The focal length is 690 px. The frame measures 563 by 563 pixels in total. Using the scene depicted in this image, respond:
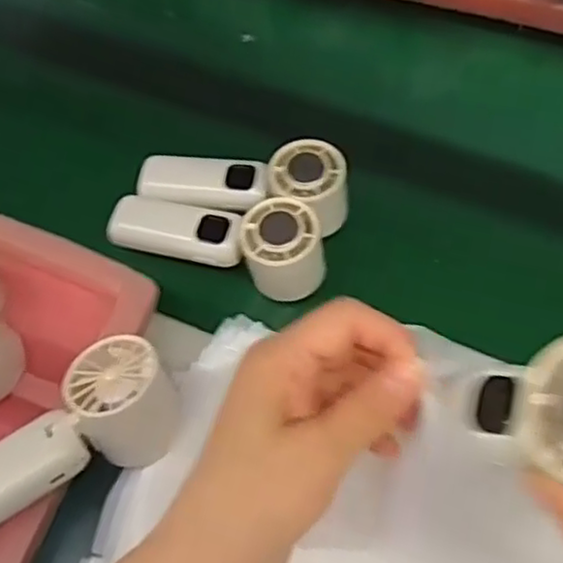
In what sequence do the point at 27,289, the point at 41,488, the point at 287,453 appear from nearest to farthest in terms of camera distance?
the point at 287,453
the point at 41,488
the point at 27,289

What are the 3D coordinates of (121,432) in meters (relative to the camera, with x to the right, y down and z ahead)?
(-0.093, 0.085, 0.409)

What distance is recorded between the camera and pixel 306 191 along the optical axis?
484 millimetres

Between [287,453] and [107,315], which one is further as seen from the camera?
[107,315]

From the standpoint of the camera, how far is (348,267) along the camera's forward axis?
78.0cm

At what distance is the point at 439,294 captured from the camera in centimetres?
77.4

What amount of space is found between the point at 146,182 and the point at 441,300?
15.52 inches

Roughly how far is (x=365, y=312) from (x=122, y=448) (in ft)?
0.619

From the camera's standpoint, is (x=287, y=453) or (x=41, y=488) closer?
(x=287, y=453)

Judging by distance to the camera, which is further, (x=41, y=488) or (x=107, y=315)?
(x=107, y=315)

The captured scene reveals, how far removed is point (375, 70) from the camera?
0.711m

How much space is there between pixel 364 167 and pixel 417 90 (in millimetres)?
102

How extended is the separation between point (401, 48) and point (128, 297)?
411 mm

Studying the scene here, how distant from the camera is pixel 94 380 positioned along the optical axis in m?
0.391

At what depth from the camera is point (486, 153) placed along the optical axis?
2.398 feet

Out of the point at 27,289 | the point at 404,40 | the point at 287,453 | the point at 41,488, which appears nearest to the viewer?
the point at 287,453

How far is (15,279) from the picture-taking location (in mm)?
468

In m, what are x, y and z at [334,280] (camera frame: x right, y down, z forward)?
(0.060, -0.004, 0.789)

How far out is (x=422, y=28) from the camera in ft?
2.223

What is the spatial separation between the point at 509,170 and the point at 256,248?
38.6cm

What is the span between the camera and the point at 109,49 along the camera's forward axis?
0.794 meters

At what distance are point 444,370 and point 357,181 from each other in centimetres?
48.7

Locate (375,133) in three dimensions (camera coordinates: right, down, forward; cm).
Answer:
(10.3, -16.5, 74.7)
